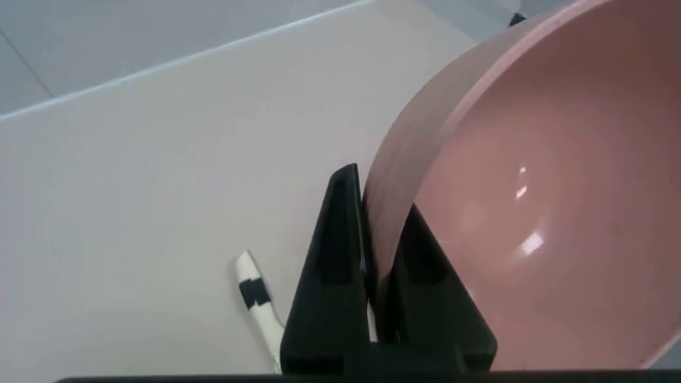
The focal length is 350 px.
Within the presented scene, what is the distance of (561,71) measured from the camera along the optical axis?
4.80 inches

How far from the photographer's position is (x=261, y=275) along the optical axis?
35.8cm

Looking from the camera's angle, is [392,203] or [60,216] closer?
[392,203]

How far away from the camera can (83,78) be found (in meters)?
0.46

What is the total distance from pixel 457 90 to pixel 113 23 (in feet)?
1.67

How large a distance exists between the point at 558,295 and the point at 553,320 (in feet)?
0.04

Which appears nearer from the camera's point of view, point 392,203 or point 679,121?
point 392,203

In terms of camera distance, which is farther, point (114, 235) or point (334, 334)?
point (114, 235)

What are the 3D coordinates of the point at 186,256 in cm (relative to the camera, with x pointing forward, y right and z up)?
(36.1, -16.0, -6.3)

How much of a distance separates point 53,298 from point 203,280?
5.27 inches

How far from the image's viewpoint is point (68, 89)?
1.498 ft

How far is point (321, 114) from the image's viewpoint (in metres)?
0.52

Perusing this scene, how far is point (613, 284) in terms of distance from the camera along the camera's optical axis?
0.469ft

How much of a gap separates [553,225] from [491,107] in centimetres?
6.5

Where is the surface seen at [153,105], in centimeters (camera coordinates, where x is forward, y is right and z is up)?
(47.4, -25.6, 12.4)

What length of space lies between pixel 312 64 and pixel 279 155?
8.08 inches

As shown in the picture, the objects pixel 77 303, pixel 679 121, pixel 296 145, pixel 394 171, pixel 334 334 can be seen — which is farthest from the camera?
pixel 296 145

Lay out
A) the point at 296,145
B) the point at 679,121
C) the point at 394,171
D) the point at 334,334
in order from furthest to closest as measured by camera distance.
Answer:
the point at 296,145, the point at 679,121, the point at 394,171, the point at 334,334

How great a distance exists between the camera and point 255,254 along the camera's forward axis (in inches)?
14.61

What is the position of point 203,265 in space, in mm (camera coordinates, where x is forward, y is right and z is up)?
(358, -140, -72)

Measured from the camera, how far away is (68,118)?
17.57 inches

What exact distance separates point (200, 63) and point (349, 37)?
0.858 ft

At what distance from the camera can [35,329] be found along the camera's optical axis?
305 mm
